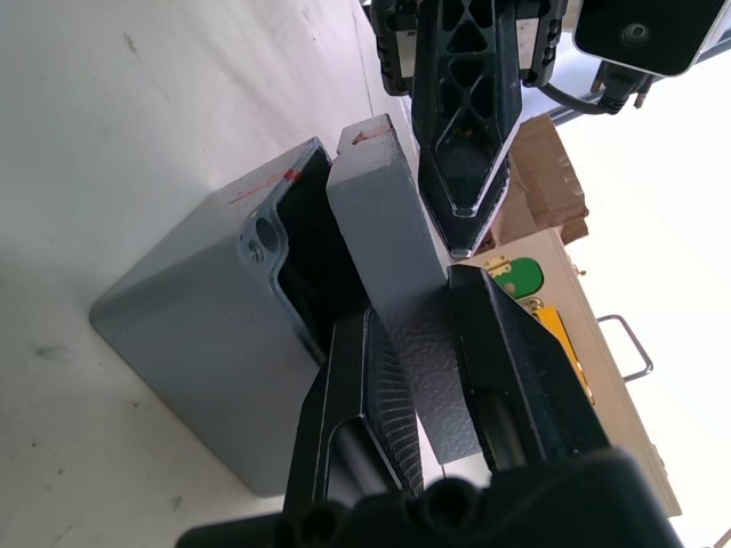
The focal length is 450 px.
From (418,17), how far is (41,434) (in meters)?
0.13

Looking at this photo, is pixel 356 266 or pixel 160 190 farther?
pixel 160 190

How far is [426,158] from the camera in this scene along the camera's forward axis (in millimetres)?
111

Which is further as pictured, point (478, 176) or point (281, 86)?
point (281, 86)

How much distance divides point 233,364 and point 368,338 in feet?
0.11

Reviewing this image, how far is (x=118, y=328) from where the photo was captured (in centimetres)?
9.1

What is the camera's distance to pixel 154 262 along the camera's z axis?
0.325ft

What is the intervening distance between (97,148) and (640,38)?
0.17m

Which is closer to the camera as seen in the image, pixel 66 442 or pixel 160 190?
pixel 66 442

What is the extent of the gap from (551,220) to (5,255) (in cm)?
69.5

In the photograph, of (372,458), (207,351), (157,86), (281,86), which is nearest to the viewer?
(372,458)

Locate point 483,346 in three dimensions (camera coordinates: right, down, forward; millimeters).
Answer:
(17, 11, 66)

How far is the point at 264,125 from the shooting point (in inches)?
7.99

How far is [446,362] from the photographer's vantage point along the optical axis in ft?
0.31

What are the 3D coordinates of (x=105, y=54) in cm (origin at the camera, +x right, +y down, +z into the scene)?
(-6.7, -5.6, 11.4)

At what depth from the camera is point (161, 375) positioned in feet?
0.32

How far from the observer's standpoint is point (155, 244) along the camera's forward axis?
4.56 inches

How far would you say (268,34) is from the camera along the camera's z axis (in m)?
0.23

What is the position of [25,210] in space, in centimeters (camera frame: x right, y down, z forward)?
(-6.5, -1.2, 8.4)

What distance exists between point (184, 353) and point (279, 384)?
22 mm

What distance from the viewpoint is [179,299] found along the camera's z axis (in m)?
0.09

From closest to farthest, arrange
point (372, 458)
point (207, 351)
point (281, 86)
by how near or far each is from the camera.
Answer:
point (372, 458)
point (207, 351)
point (281, 86)

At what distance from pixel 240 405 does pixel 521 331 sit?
0.07 meters
